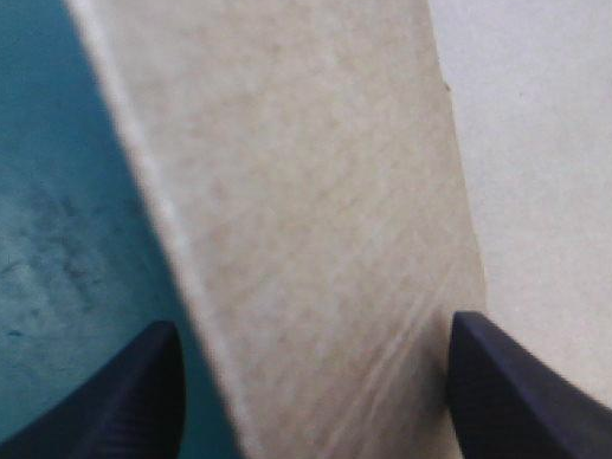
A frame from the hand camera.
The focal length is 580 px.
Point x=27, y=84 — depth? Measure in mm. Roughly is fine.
That's 159 millimetres.
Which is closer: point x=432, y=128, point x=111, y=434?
Point x=111, y=434, it seems.
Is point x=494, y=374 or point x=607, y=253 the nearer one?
Point x=494, y=374.
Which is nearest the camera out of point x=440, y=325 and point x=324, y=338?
Point x=324, y=338 is closest.
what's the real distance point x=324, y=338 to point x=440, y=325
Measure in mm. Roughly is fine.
Around 56 millimetres, point to point.
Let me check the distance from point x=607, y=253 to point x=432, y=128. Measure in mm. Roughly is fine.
Estimated: 75 millimetres.
